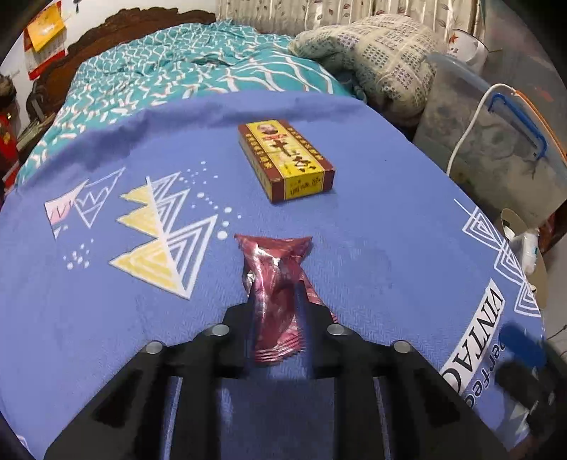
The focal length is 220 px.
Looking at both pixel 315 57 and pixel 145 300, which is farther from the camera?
pixel 315 57

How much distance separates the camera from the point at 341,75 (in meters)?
0.47

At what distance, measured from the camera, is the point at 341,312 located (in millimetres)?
125

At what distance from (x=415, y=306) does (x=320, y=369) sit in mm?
106

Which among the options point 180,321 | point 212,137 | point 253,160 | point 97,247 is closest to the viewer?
point 180,321

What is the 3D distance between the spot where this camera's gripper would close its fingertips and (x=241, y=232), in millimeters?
54

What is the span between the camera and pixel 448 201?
203 millimetres

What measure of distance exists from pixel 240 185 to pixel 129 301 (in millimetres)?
132

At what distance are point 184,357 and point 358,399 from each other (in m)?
0.06

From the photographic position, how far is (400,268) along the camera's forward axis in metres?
0.14

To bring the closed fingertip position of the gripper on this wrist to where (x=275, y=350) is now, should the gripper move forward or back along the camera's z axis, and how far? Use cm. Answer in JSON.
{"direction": "back", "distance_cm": 2.5}

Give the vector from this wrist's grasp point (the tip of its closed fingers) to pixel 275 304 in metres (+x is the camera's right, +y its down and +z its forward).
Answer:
(-0.001, 0.001, -0.019)

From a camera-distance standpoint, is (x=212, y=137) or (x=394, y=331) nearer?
(x=394, y=331)

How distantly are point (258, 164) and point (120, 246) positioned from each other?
0.14 m

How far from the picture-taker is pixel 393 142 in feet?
0.86

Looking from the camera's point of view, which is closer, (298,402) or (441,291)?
(298,402)

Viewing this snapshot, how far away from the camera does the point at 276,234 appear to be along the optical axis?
0.518 feet

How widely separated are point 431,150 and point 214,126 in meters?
0.47

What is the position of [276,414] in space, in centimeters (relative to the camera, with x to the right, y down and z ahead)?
(-0.1, 9.4, 8.7)

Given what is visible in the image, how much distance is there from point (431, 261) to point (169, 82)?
707 millimetres

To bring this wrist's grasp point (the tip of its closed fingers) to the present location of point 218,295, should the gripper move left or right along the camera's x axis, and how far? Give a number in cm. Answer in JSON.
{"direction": "left", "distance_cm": 3.7}

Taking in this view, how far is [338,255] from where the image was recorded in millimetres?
149

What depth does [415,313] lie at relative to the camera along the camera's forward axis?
124 mm

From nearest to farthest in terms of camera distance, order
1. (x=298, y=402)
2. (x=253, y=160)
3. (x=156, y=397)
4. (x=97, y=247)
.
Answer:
(x=156, y=397) < (x=298, y=402) < (x=97, y=247) < (x=253, y=160)

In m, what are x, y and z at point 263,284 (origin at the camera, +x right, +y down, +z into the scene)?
(-0.008, 0.025, 0.117)

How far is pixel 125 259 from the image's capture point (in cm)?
13.5

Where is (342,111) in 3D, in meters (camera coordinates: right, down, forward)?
(0.100, -0.199, 0.290)
